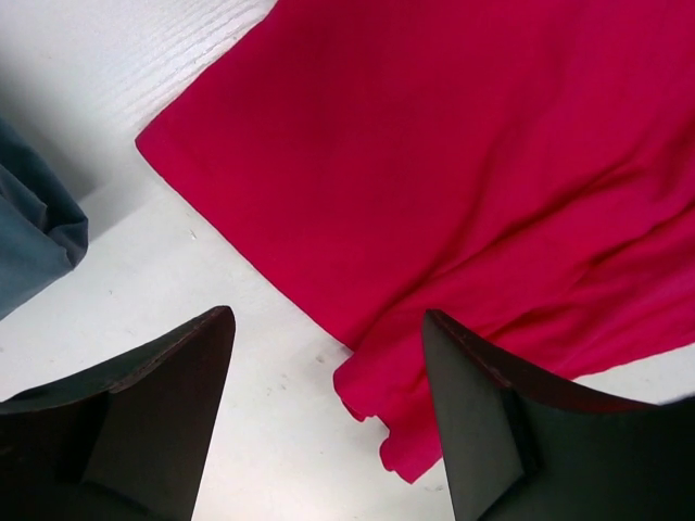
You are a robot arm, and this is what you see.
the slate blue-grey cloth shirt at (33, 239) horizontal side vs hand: Left
